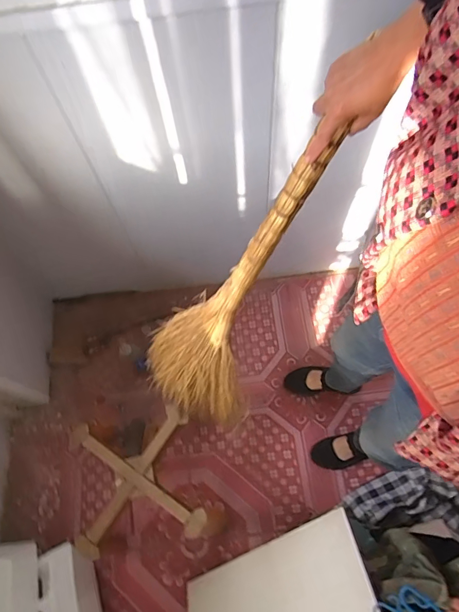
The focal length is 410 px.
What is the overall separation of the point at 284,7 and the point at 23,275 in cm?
92.9

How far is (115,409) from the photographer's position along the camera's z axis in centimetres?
130.4

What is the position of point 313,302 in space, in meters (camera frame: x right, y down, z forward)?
(0.297, -0.014, 1.461)

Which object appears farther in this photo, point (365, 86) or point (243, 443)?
point (243, 443)

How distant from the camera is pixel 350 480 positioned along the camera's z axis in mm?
1220

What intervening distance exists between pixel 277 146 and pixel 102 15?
42.7cm

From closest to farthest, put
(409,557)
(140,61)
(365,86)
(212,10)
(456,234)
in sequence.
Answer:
(456,234) → (365,86) → (212,10) → (140,61) → (409,557)

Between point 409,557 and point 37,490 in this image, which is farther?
point 37,490

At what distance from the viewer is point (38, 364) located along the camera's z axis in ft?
4.30

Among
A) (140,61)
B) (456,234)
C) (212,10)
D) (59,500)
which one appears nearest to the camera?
(456,234)

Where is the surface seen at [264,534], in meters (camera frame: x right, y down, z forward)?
(0.100, 0.650, 1.171)

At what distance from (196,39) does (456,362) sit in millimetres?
671

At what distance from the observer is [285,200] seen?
2.091ft

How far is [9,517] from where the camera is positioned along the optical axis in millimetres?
1284

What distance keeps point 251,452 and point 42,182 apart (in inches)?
37.35

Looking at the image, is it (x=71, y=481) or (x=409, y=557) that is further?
(x=71, y=481)

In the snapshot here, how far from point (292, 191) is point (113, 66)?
403 millimetres

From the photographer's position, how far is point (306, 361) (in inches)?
53.38

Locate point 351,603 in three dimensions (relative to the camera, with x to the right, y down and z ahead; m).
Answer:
(0.255, 0.621, 0.859)

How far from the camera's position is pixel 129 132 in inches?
34.00

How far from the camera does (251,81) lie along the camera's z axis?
747mm

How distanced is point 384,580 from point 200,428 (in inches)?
24.63

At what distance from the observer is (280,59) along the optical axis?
2.374 ft
